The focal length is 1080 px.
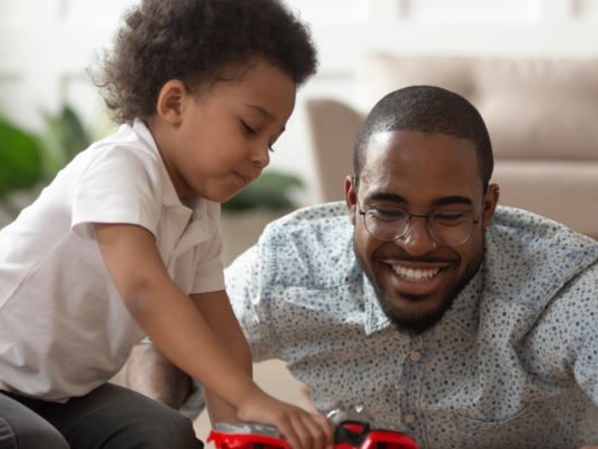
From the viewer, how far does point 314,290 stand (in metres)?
1.72

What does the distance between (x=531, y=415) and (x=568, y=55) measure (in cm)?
320

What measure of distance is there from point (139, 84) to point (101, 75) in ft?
0.60

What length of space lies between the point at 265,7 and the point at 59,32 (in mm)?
3395

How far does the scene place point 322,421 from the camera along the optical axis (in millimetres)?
1288

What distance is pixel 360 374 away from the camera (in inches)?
67.6

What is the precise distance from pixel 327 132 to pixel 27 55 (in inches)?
74.9

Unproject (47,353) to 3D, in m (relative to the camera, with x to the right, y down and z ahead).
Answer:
(-0.35, 0.18, 1.48)

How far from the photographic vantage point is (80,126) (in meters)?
4.38

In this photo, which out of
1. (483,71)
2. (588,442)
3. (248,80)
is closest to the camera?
(248,80)

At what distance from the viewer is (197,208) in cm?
153

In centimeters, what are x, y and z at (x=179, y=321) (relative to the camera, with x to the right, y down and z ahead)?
(-14, 12, 130)

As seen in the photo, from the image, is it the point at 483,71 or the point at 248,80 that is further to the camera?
the point at 483,71

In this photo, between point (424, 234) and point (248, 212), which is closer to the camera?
point (424, 234)

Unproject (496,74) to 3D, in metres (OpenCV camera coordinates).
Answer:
(0.71, -0.55, 3.99)

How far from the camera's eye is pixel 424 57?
4.00 metres

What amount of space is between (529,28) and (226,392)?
12.0 ft

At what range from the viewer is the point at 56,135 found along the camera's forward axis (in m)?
4.36

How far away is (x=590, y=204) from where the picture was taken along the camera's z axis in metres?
3.38

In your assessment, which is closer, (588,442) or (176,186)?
(176,186)

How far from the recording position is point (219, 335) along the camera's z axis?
1581 mm

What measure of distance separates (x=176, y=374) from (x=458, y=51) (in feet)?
10.0

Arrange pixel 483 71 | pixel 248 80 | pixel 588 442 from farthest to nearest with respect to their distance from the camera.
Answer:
pixel 483 71 → pixel 588 442 → pixel 248 80
